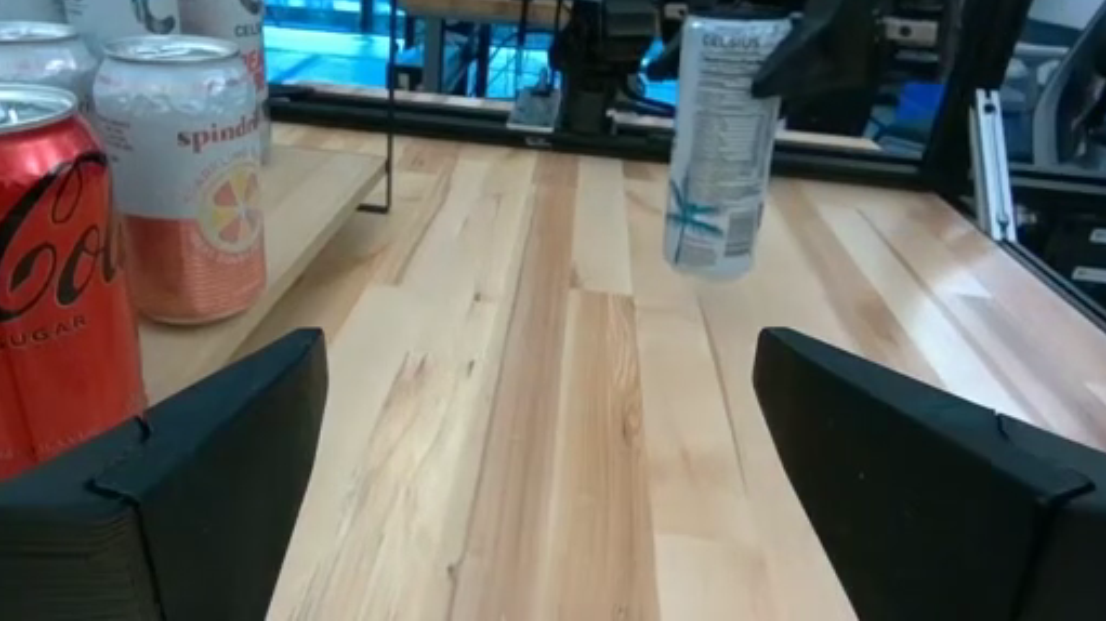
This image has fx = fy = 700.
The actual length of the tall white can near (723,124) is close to 5.8 in.
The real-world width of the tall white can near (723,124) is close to 2.1 in.
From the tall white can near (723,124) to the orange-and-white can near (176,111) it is 10.8 in.
